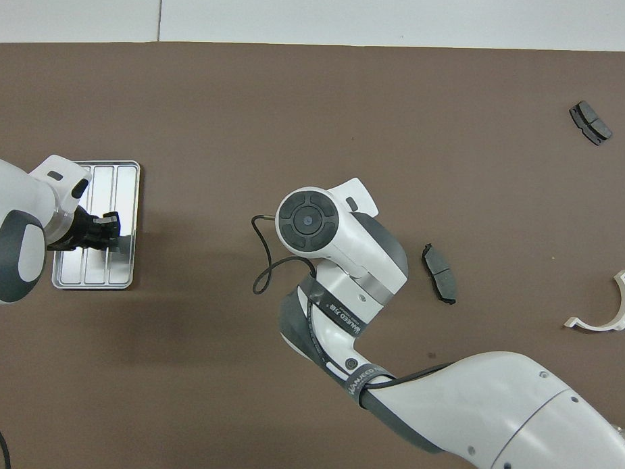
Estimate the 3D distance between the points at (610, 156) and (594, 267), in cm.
21.8
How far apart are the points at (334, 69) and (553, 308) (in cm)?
62.3
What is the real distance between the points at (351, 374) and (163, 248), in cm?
51.7
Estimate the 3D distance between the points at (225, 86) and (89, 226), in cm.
37.4
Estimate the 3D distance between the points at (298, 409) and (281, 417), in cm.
3.3
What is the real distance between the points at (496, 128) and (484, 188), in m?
0.123
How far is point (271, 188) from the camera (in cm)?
88.9
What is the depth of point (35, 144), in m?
0.893
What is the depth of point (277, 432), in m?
0.826
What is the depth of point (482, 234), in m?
0.884
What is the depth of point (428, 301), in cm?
86.2
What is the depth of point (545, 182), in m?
0.895
